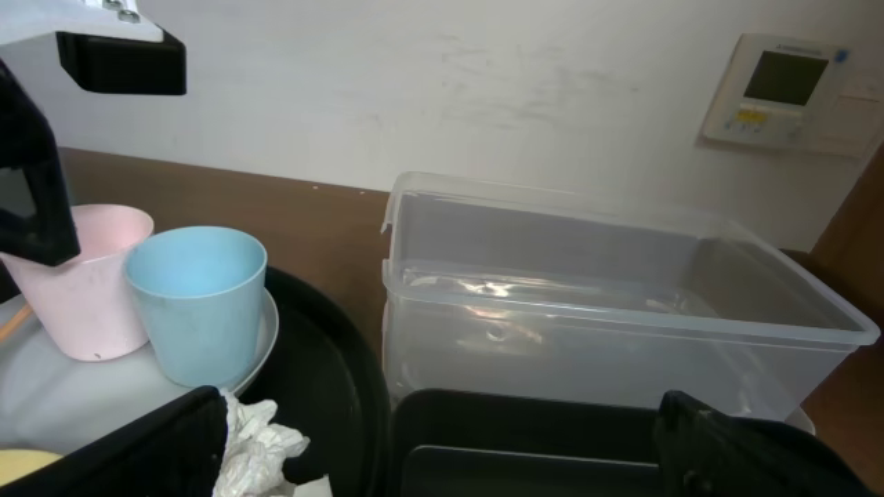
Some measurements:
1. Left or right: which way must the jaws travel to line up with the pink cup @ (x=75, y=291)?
Hmm, left.
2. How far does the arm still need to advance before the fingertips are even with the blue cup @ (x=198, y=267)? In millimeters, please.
The blue cup @ (x=198, y=267) is 193 millimeters ahead.
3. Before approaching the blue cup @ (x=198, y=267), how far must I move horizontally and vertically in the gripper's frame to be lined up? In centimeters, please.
Shift 16.1 centimeters left and 6.5 centimeters down.
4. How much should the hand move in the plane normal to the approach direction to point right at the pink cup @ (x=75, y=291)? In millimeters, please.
Go 208 millimeters left and 58 millimeters down.
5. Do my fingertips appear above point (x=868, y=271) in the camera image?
No.
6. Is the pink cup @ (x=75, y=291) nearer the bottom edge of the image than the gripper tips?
No.
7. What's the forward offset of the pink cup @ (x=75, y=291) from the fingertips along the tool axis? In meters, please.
0.147 meters more.
